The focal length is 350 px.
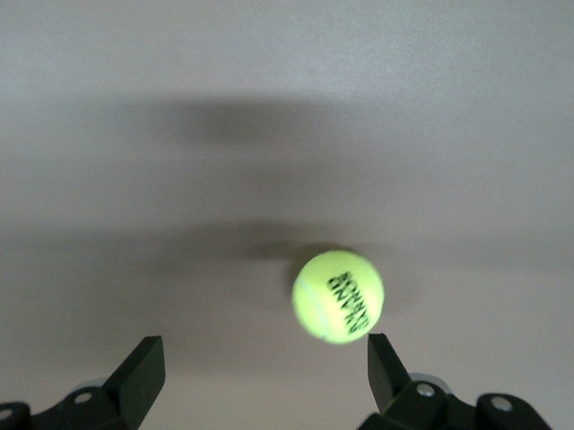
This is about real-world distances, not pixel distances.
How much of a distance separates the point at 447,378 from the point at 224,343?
8.47 inches

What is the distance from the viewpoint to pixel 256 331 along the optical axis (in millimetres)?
320

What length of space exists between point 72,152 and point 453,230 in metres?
0.311

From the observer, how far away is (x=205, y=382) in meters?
0.343

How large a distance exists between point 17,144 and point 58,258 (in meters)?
0.100

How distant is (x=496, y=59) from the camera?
9.36 inches

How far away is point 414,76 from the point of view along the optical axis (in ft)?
0.800

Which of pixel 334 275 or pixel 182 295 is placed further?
pixel 182 295

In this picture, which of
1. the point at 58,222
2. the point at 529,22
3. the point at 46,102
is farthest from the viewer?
the point at 58,222

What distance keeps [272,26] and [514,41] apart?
165 mm

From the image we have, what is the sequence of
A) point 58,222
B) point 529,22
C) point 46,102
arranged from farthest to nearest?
point 58,222 > point 46,102 > point 529,22

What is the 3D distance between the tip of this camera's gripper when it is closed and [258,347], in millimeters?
176

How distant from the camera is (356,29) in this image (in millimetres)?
235

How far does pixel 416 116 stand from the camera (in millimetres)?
253

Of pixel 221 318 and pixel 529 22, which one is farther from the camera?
pixel 221 318

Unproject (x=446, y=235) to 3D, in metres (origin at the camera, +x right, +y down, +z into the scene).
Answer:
(0.128, 0.015, 0.282)

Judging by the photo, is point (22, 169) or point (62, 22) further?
point (22, 169)

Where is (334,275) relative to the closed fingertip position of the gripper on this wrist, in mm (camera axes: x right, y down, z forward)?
(43, -18, 80)

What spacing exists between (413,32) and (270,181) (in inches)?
5.69

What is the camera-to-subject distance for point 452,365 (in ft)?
1.065

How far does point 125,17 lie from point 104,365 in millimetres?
313

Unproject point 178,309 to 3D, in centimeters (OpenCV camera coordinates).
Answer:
(-10.1, 8.5, 31.6)

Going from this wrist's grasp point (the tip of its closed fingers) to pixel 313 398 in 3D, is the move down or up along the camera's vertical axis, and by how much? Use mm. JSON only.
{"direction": "down", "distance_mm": 122}

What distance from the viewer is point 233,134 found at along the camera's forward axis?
10.34 inches

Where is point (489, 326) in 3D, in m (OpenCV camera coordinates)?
(0.179, 0.099, 0.308)

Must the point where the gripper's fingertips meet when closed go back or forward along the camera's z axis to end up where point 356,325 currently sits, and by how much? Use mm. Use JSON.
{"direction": "forward", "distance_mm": 79}

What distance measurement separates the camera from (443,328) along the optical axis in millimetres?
311
